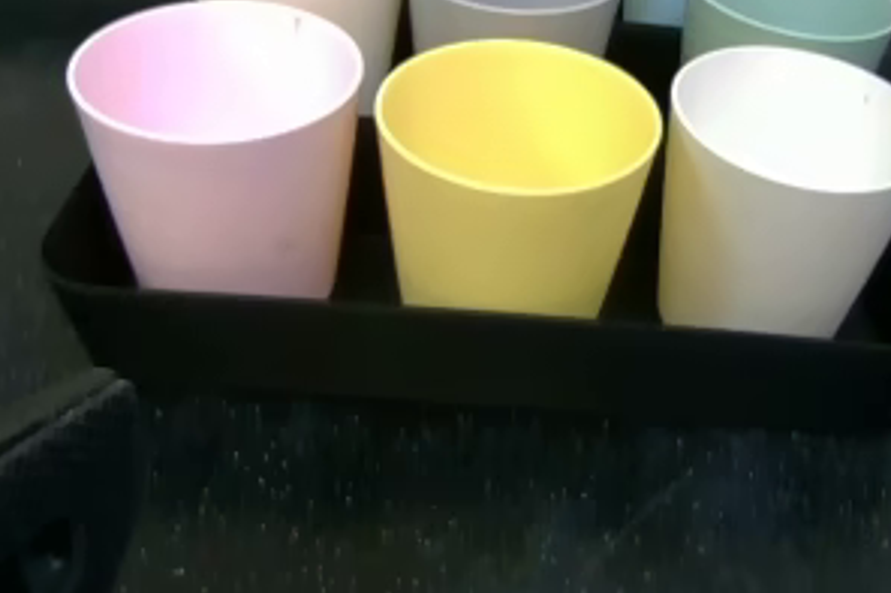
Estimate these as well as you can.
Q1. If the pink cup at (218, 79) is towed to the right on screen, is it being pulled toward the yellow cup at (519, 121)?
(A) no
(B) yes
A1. (B)

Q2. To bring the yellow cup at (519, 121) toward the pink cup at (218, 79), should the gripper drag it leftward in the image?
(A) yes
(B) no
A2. (A)

